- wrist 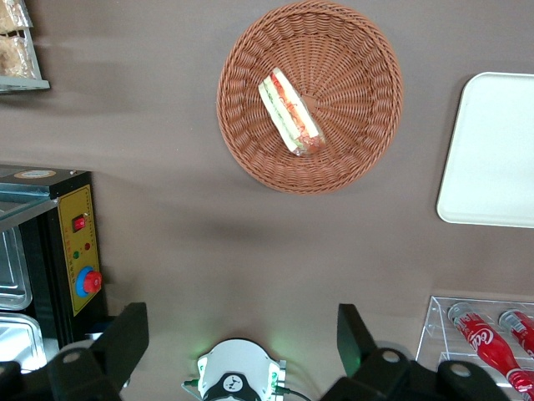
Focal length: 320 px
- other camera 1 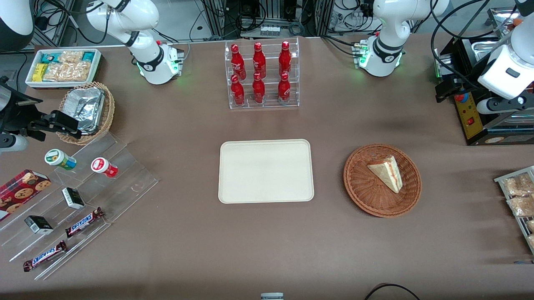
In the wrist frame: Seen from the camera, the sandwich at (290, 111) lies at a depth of 479 mm.
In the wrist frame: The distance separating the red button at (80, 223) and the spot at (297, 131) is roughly 431 mm.
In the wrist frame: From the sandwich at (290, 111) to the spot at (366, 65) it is 162 mm.
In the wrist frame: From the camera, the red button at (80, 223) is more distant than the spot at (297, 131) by 126 mm.
